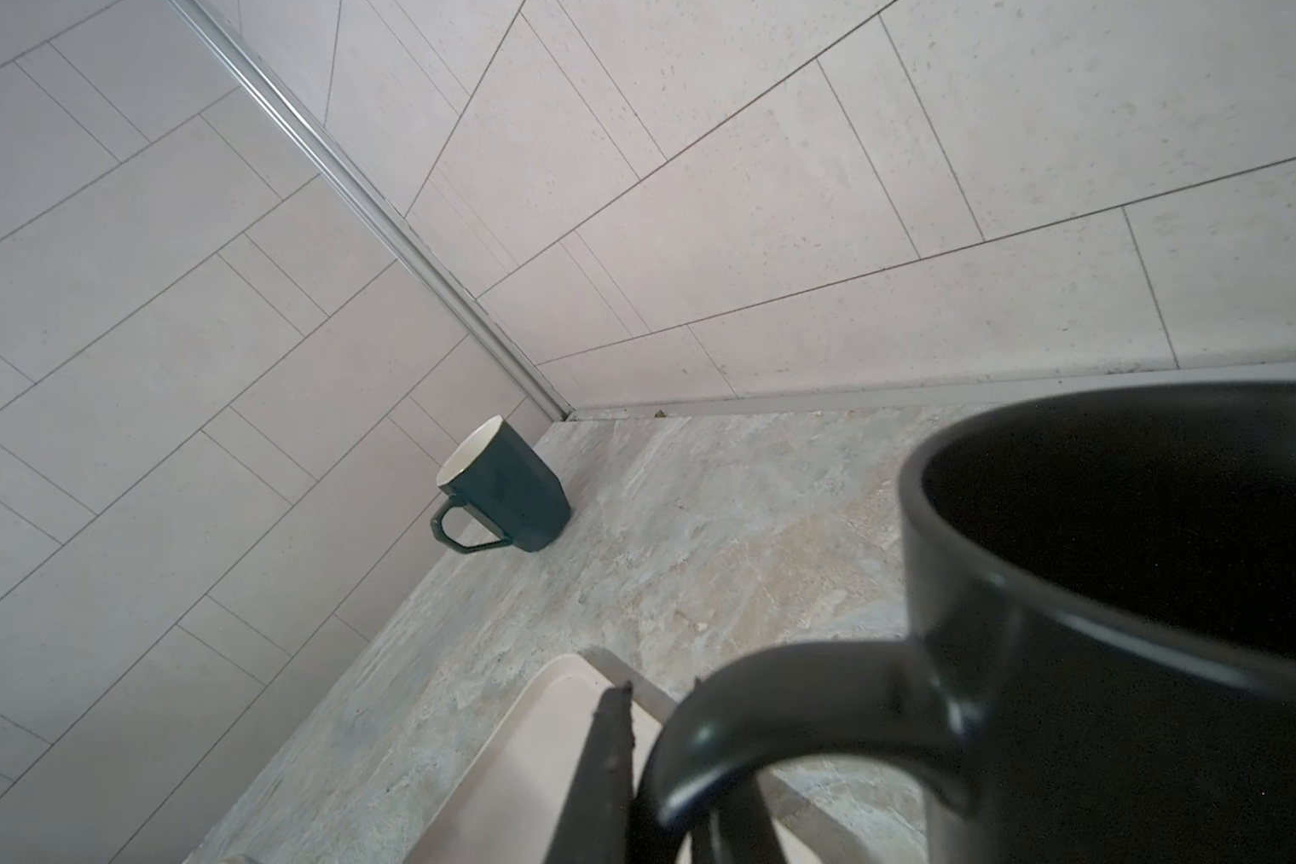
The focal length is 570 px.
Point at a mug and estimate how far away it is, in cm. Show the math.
Position in the image: (499, 482)
Endpoints: (450, 456), (537, 550)
Size in pixels = √((537 - 450)² + (550 - 456)²) = 128 px
Real size ≈ 12.3 cm
Depth = focal length · real size / size in pixels = 570 · 12.3 / 128 = 54.8 cm
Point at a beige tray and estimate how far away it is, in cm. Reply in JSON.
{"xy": [499, 815], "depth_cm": 33.9}
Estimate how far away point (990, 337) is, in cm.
34.4
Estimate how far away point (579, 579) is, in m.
0.480
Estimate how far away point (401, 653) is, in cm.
60.9
